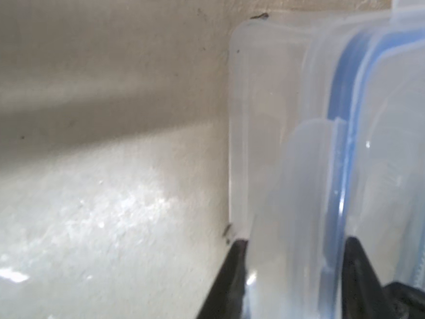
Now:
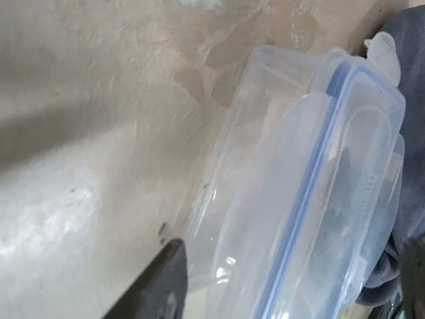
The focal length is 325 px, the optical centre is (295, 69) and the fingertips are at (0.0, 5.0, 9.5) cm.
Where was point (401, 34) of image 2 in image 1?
out of view
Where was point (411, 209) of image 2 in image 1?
out of view
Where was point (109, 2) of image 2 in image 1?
out of view
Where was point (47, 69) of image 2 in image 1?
[202, 27]
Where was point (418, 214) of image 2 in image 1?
out of view
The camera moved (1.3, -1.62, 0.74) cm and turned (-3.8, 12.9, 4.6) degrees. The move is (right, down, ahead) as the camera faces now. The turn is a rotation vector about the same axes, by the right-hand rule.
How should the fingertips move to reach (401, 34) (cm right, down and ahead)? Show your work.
In image 1: out of view, so can't triangulate
Depth by eye ≈ 24.9 cm
Right of the camera ≈ 8.2 cm
Down from the camera ≈ -2.5 cm
From the fingertips = (right, down, depth) - fingertips = (8.2, -2.5, 24.9) - (0.0, 5.0, 9.5) = (8.2, -7.5, 15.4) cm
Between the fingers? no
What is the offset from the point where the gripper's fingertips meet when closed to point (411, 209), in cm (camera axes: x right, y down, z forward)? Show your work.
In image 1: out of view, so can't triangulate
Depth by eye ≈ 25.6 cm
Right of the camera ≈ 9.3 cm
Down from the camera ≈ 10.4 cm
From the fingertips = (right, down, depth) - fingertips = (9.3, 10.4, 25.6) - (0.0, 5.0, 9.5) = (9.3, 5.4, 16.1) cm
Between the fingers? no
